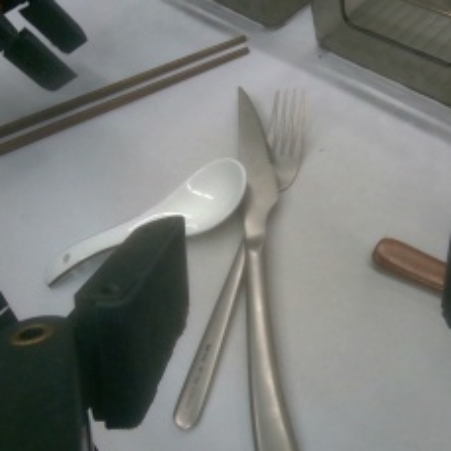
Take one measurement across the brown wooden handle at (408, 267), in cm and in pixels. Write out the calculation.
Real span ≈ 1.7 cm
Edge pixels: (403, 281), (417, 248)
Span in the image = √((417 − 403)² + (281 − 248)²) = 36 px
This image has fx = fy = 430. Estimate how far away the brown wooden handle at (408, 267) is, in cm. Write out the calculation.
Distance = focal length × real span / span in the image = 430 × 1.7 / 36 = 20.3 cm
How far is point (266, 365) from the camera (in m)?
0.198
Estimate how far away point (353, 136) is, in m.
0.264
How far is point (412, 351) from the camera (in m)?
0.193
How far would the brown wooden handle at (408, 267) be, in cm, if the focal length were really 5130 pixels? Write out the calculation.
Distance = focal length × real span / span in the image = 5130 × 1.7 / 36 = 242.2 cm
